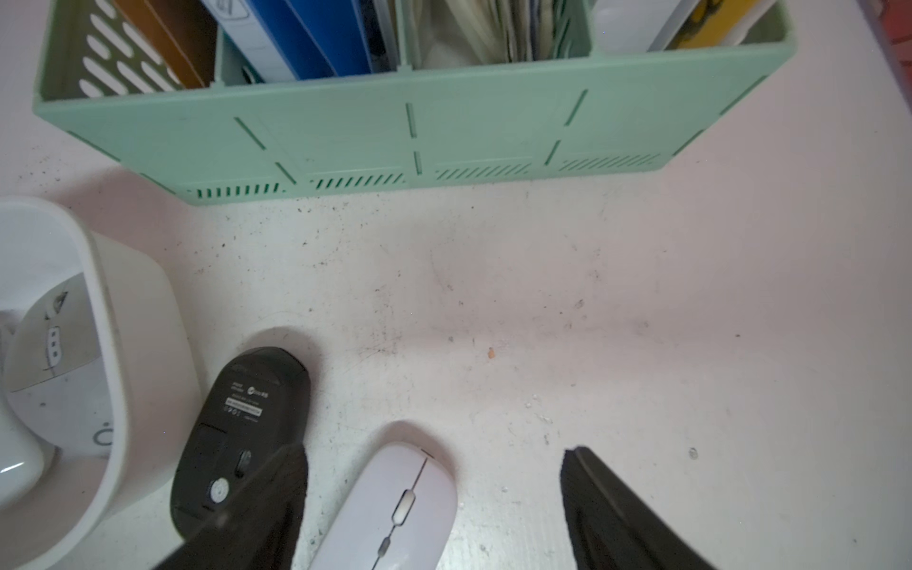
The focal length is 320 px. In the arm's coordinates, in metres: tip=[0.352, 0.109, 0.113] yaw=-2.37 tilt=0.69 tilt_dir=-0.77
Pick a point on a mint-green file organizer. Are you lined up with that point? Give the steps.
Mint-green file organizer: pixel (581, 113)
Spot straight below the gripper: (445, 414)
Offset right in the picture ≈ 0.068 m
Offset up in the picture ≈ 0.143 m
Picture right, in the arm's axes = (cos(yaw), sin(yaw)) = (cos(-2.37), sin(-2.37)) = (-0.717, -0.697)
Picture up, in the arm's axes = (-sin(yaw), cos(yaw)) = (0.697, -0.717)
Move = offset right * picture right + offset up * picture up = 0.068 * (-0.717, -0.697) + 0.143 * (0.697, -0.717) = (0.051, -0.150) m
New position = tip + move = (0.352, 0.109) + (0.051, -0.150) = (0.403, -0.041) m
Length of the move = sqrt(0.051^2 + (-0.150)^2) = 0.158 m
Lined up (within 0.02 m)? 0.158 >= 0.02, so no
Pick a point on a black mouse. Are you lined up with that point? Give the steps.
Black mouse: pixel (251, 418)
Spot straight below the gripper: (445, 414)
Offset right in the picture ≈ -0.105 m
Offset up in the picture ≈ 0.000 m
Picture right, in the arm's axes = (cos(yaw), sin(yaw)) = (cos(-2.37), sin(-2.37)) = (-0.717, -0.697)
Picture up, in the arm's axes = (-sin(yaw), cos(yaw)) = (0.697, -0.717)
Move = offset right * picture right + offset up * picture up = -0.105 * (-0.717, -0.697) + 0.000 * (0.697, -0.717) = (0.075, 0.073) m
New position = tip + move = (0.352, 0.109) + (0.075, 0.073) = (0.427, 0.182) m
Length of the move = sqrt(0.075^2 + 0.073^2) = 0.105 m
Lined up (within 0.02 m)? 0.105 >= 0.02, so no
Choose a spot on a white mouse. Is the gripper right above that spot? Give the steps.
White mouse: pixel (391, 529)
Spot straight below the gripper: (445, 414)
Offset right in the picture ≈ -0.030 m
Offset up in the picture ≈ -0.055 m
Picture right, in the arm's axes = (cos(yaw), sin(yaw)) = (cos(-2.37), sin(-2.37)) = (-0.717, -0.697)
Picture up, in the arm's axes = (-sin(yaw), cos(yaw)) = (0.697, -0.717)
Move = offset right * picture right + offset up * picture up = -0.030 * (-0.717, -0.697) + (-0.055) * (0.697, -0.717) = (-0.017, 0.060) m
New position = tip + move = (0.352, 0.109) + (-0.017, 0.060) = (0.335, 0.169) m
Length of the move = sqrt((-0.017)^2 + 0.060^2) = 0.062 m
Lined up (within 0.02 m)? 0.062 >= 0.02, so no
